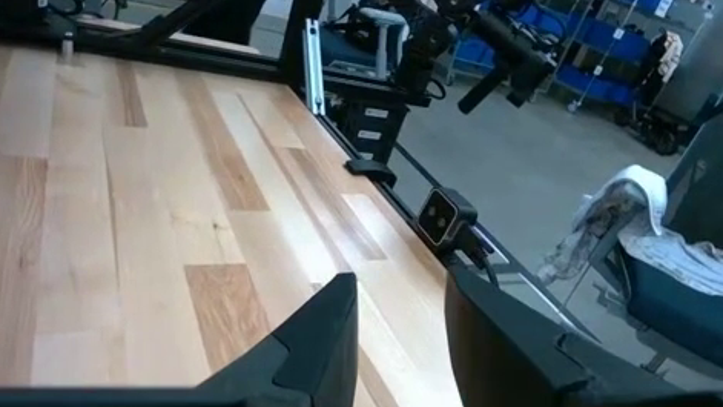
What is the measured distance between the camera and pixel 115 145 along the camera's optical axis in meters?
0.479

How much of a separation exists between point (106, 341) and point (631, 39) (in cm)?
630.9

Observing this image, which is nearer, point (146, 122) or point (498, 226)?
point (146, 122)

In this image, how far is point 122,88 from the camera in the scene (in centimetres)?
60.1

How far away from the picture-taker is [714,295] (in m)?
1.332

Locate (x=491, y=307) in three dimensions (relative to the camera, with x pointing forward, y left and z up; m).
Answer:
(0.083, -0.022, -0.018)

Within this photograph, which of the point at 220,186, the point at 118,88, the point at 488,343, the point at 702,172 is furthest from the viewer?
the point at 702,172

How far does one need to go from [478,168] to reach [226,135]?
10.238 feet

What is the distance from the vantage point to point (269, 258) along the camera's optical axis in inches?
15.99

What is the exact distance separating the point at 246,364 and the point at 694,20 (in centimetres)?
668.7

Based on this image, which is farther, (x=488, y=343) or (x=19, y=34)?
(x=19, y=34)

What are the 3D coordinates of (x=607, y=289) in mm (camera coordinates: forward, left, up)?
(1399, -696, -244)

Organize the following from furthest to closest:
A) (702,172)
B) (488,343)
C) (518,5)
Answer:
1. (702,172)
2. (518,5)
3. (488,343)

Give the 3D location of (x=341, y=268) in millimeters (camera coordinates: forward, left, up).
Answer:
(425, 17, -55)

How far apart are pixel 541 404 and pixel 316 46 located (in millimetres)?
757

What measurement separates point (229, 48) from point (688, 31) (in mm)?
6098

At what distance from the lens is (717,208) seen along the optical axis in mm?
1517

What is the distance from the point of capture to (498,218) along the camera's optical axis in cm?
290.4

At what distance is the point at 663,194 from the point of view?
4.366 feet

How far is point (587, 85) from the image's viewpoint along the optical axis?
5.628 metres

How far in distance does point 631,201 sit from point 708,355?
16.44 inches

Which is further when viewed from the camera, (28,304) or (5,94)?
(5,94)

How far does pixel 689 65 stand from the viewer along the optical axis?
5438 millimetres
